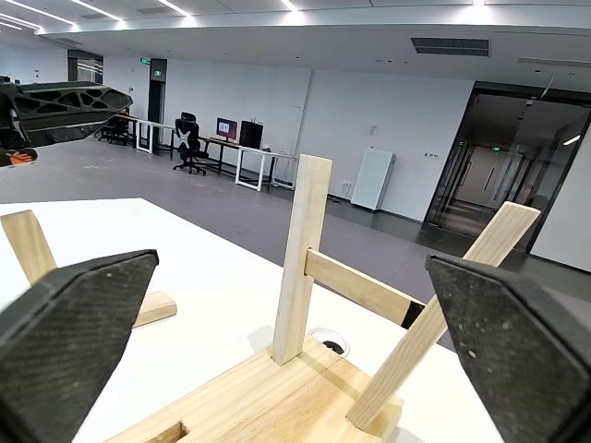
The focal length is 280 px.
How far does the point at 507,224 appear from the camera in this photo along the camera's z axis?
0.598 feet

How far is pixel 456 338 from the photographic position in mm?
81

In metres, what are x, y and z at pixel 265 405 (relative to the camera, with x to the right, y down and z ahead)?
(-0.025, 0.146, 0.246)

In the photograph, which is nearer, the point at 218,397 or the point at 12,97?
the point at 12,97

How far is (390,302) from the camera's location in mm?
235

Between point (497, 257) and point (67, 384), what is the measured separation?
223 mm

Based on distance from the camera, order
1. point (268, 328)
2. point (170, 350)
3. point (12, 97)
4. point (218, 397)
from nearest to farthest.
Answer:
point (12, 97) < point (218, 397) < point (170, 350) < point (268, 328)

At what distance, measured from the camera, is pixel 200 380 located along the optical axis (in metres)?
0.275

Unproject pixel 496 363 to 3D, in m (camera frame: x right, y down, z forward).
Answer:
(0.047, 0.029, 0.065)

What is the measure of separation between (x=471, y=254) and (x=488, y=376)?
148mm

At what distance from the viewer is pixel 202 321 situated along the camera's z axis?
36.2cm

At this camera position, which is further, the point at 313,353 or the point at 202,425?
the point at 313,353

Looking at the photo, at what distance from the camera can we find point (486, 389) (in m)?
0.069

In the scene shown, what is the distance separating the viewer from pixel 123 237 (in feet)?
1.796

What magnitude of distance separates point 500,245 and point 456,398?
0.237 meters

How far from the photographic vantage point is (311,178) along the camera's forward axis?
255mm

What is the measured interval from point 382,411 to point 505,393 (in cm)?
24.3

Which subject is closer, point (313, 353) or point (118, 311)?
point (118, 311)

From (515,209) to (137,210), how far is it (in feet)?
2.458

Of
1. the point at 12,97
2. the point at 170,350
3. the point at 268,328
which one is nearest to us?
the point at 12,97

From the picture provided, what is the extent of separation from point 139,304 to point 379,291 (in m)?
0.197

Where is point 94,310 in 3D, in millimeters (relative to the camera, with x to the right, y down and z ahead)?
(-45, 16, 64)

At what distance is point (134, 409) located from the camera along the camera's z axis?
0.234 metres
